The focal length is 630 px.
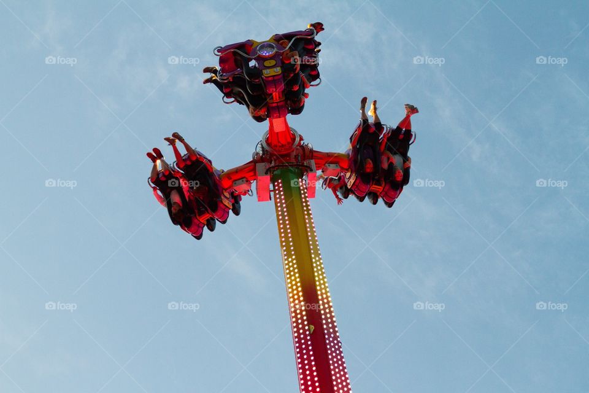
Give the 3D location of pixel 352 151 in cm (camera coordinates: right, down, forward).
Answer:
(129, -100, 1410)

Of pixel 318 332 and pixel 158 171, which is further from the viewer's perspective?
pixel 158 171

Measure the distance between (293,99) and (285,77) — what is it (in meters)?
0.58

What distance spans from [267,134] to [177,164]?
86.3 inches

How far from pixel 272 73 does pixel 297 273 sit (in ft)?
14.5

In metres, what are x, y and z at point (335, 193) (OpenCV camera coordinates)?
(1.00, -0.08, 15.48)

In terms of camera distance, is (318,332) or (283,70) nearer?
(318,332)

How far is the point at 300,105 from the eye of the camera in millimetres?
14281

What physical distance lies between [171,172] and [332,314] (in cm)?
467

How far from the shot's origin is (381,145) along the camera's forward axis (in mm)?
14000

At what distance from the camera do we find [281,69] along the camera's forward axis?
44.7 feet

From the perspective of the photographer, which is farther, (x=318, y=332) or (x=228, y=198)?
(x=228, y=198)

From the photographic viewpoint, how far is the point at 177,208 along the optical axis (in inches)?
528

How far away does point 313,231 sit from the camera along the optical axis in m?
12.8

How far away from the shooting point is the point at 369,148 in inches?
547

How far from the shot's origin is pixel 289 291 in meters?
11.8

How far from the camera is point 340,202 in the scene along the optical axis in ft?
50.8

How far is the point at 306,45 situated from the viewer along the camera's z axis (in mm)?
14398

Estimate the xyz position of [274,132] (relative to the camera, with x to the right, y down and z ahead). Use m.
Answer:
(-0.45, -1.42, 14.19)

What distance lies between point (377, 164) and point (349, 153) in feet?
2.57

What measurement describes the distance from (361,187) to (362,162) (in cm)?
61
